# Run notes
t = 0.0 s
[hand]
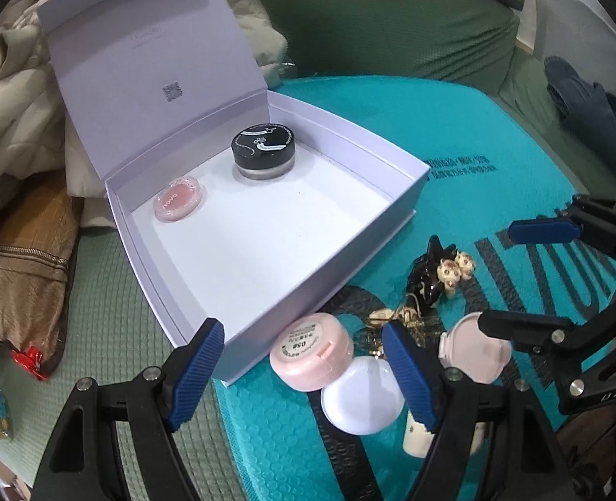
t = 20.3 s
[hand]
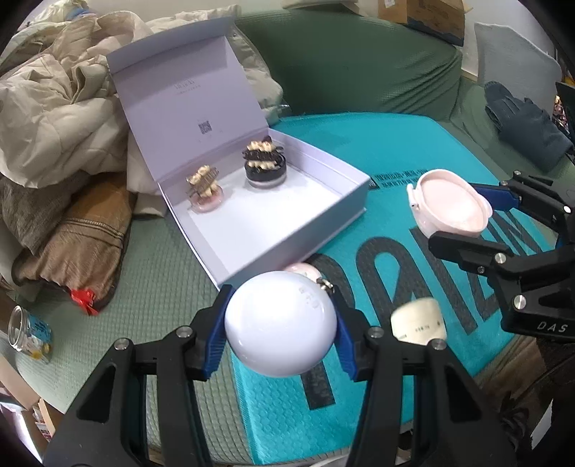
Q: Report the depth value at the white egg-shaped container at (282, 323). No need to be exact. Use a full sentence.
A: The scene depth at the white egg-shaped container at (282, 323) is 0.08 meters.
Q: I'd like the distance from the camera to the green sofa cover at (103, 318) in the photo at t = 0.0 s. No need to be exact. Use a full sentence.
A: The z-distance from the camera to the green sofa cover at (103, 318) in the photo at t = 0.0 s is 0.18 meters.
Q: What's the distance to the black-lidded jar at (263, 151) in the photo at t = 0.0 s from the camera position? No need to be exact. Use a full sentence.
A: The range from the camera to the black-lidded jar at (263, 151) in the photo at t = 0.0 s is 0.24 meters.
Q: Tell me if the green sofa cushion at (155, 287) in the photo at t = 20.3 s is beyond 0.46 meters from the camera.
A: no
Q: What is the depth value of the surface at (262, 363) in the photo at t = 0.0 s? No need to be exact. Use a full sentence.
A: Judging by eye, the surface at (262, 363) in the photo at t = 0.0 s is 0.17 meters from the camera.
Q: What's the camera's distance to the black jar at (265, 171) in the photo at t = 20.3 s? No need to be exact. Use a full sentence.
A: The distance between the lens and the black jar at (265, 171) in the photo at t = 20.3 s is 0.33 meters.
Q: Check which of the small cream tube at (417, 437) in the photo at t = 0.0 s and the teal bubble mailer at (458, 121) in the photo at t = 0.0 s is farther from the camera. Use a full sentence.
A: Looking at the small cream tube at (417, 437) in the photo at t = 0.0 s and the teal bubble mailer at (458, 121) in the photo at t = 0.0 s, the one further back is the teal bubble mailer.
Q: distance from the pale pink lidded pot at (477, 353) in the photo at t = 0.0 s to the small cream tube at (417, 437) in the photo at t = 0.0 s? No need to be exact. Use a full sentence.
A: The straight-line distance between the pale pink lidded pot at (477, 353) in the photo at t = 0.0 s and the small cream tube at (417, 437) in the photo at t = 0.0 s is 0.08 meters.
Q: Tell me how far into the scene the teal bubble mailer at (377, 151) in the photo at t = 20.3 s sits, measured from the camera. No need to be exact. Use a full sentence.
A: The teal bubble mailer at (377, 151) in the photo at t = 20.3 s appears at a camera distance of 0.41 meters.
